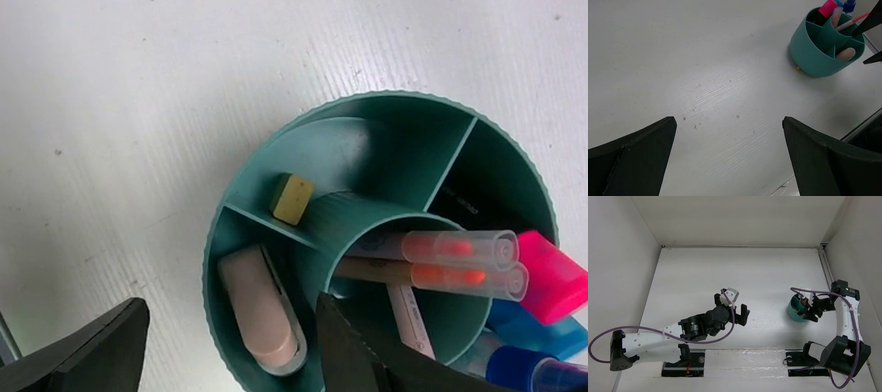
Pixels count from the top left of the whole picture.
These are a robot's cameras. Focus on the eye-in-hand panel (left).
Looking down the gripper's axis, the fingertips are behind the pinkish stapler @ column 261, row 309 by 0.9 in.
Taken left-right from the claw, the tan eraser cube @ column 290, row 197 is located 1.0 in to the right.
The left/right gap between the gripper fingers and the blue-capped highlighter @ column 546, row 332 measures 4.8 in to the right.
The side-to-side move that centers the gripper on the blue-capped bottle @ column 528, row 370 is 4.2 in to the right.
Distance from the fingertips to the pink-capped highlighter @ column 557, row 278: 4.8 in.
